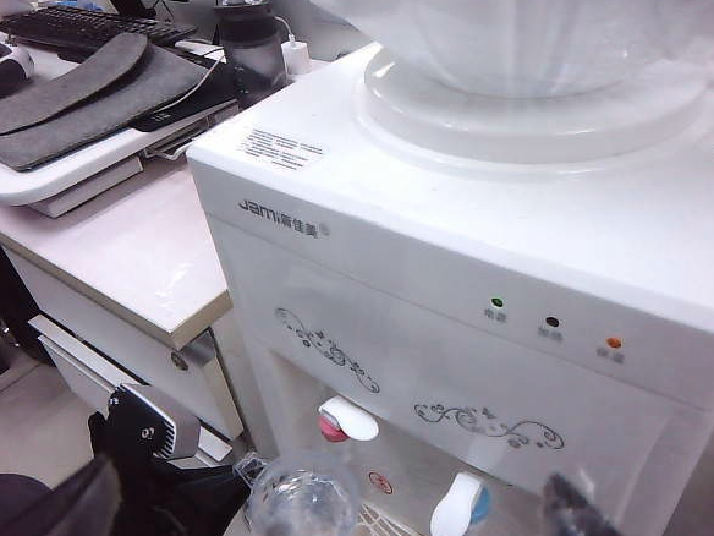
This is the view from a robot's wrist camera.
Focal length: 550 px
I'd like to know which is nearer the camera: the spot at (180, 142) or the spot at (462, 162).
the spot at (462, 162)
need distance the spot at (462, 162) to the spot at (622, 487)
approx. 17.2cm
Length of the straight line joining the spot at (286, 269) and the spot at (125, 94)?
approx. 56.3cm
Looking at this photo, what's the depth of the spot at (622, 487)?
approx. 25.8cm
